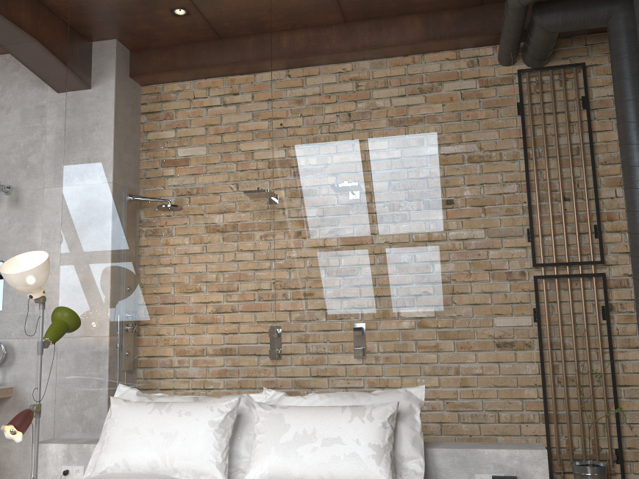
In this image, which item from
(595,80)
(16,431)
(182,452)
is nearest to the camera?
(182,452)

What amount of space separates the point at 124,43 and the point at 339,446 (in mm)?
2895

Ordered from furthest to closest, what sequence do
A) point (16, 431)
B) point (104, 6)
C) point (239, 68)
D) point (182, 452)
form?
point (104, 6)
point (239, 68)
point (16, 431)
point (182, 452)

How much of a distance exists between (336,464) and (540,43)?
9.88 ft

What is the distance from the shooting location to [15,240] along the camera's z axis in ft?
16.1

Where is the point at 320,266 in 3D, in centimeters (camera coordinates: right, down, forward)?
(1, 16, 375)

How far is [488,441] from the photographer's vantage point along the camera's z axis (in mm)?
3441

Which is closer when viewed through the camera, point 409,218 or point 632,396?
point 409,218

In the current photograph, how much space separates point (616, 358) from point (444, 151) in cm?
190

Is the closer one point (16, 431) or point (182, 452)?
point (182, 452)

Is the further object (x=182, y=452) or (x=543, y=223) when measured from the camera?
(x=543, y=223)

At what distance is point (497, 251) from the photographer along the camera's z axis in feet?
11.7

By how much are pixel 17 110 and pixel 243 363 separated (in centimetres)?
291

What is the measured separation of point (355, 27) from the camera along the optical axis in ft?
12.9

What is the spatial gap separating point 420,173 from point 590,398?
1.92 metres

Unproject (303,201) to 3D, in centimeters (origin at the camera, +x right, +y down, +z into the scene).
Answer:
(-10, -22, 383)

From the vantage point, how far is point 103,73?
423 centimetres

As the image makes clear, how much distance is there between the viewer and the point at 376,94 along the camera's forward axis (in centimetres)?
383

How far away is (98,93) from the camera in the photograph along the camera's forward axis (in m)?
4.22

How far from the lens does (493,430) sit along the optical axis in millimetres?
3443

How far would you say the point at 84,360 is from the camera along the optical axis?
3977mm

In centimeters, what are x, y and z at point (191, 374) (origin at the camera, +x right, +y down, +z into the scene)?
(-75, 79, 382)

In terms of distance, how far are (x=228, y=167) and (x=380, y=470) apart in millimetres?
1981
